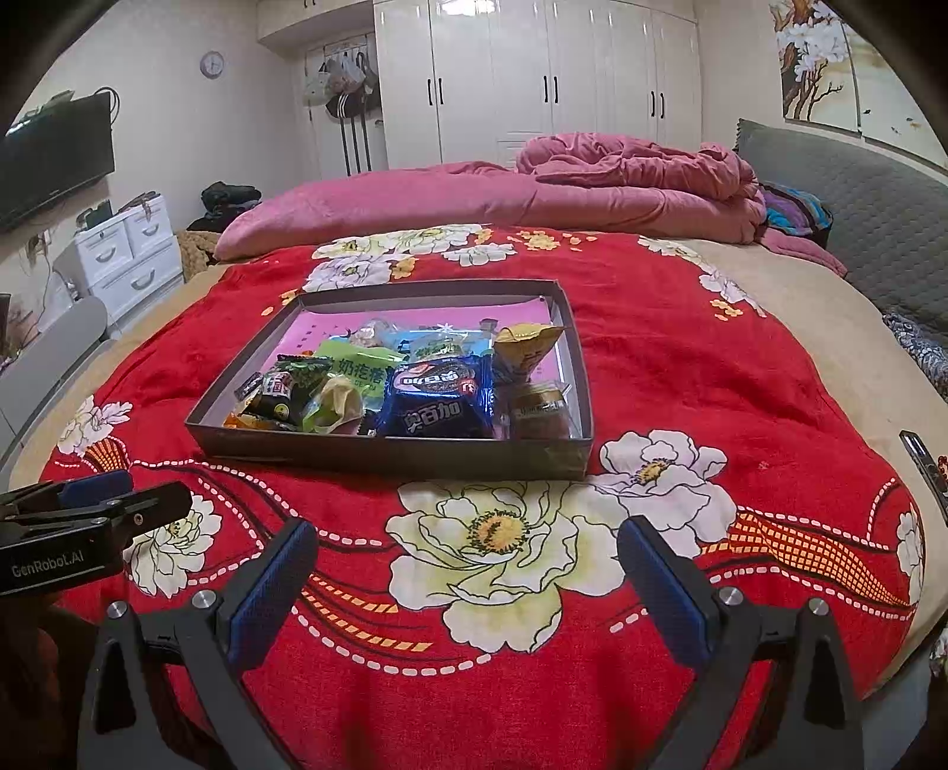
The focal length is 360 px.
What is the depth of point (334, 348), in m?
0.272
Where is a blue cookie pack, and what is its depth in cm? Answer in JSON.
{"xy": [442, 397], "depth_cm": 20.3}
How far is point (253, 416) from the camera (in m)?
0.236
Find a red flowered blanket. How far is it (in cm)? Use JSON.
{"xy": [466, 623], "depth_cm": 14.5}
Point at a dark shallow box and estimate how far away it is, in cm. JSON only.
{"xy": [409, 458], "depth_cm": 20.9}
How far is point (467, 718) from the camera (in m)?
0.112
